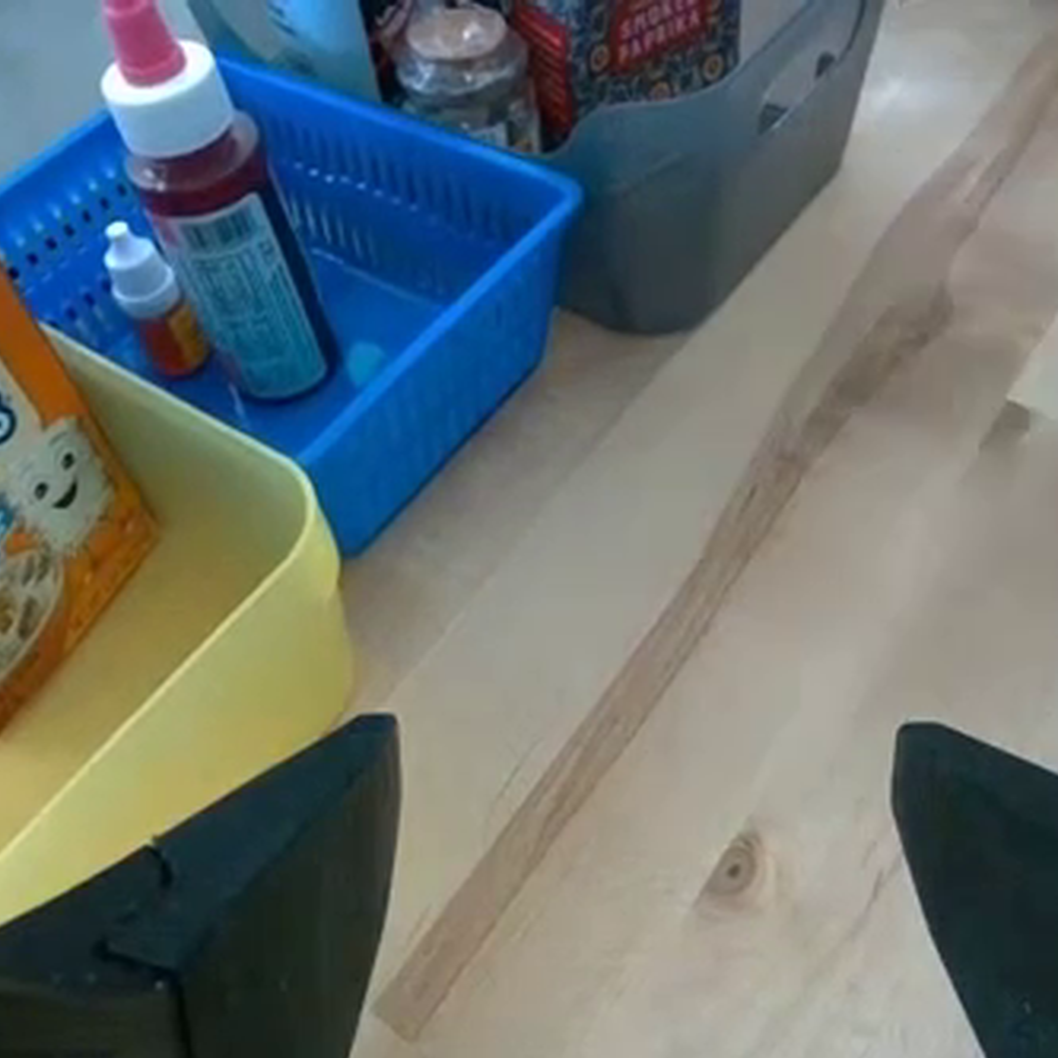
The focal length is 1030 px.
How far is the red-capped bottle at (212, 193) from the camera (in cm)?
25.8
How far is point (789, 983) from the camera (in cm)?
20.8
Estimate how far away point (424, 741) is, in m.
0.25
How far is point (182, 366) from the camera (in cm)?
31.5
